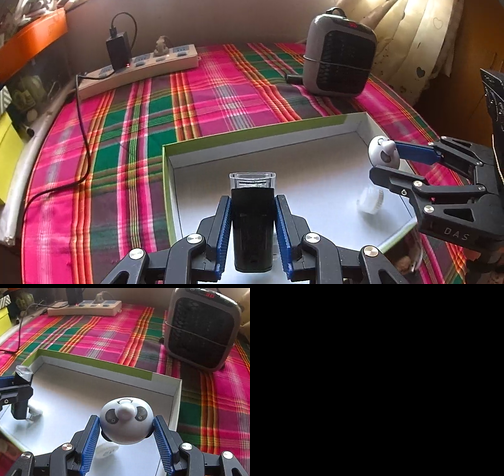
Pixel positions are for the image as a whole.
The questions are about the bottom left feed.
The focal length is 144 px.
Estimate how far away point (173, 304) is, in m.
0.185
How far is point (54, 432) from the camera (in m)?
0.158
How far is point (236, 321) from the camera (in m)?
0.143
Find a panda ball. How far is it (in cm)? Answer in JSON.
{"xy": [126, 423], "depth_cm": 10.7}
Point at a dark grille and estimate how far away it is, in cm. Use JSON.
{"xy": [202, 331], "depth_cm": 18.1}
